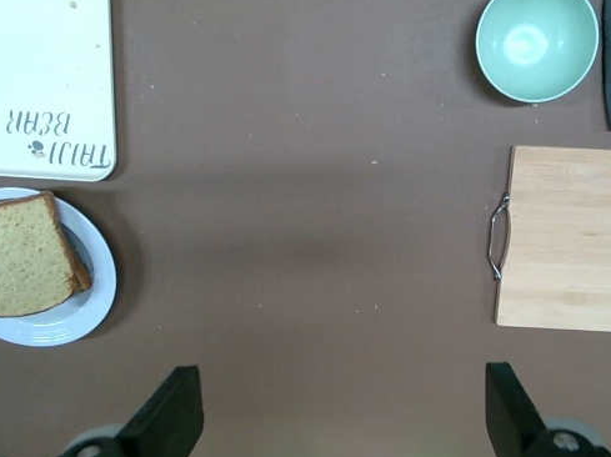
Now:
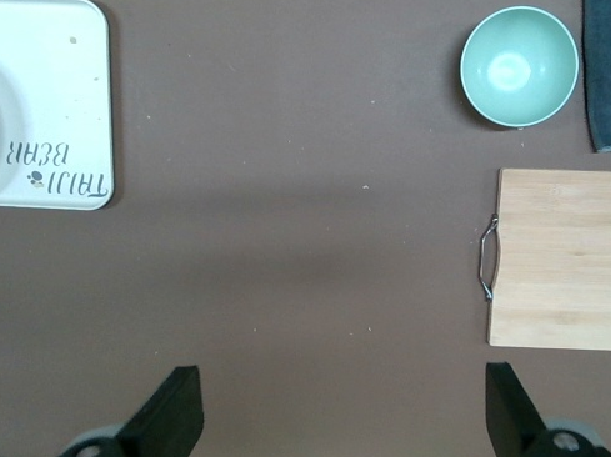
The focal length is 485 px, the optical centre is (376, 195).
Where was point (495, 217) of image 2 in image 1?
[506, 196]
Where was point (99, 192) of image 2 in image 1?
[101, 164]
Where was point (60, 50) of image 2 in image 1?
[60, 15]
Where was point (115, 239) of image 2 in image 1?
[118, 211]
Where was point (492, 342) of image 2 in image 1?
[500, 322]
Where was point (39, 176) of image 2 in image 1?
[40, 146]
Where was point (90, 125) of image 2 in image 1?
[92, 94]
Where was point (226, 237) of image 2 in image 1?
[231, 212]
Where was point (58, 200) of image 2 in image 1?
[59, 171]
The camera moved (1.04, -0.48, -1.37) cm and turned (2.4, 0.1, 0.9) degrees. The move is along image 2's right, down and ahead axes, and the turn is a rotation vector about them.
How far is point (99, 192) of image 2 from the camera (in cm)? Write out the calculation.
Match in image 1: (101, 164)
Lens distortion: small
With the camera's turn undone = (101, 164) rotated by (-2.4, -0.1, -0.9) degrees = (100, 189)
Parallax in y = 189 - 192 = -3 px, too small to triangulate
Estimated depth ≈ 62.6 cm
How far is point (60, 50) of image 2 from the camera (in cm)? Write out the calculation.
Match in image 1: (60, 15)
Lens distortion: small
With the camera's turn undone = (60, 15) rotated by (-2.4, -0.1, -0.9) degrees = (61, 42)
Parallax in y = 42 - 50 = -8 px, too small to triangulate
Estimated depth ≈ 60.0 cm
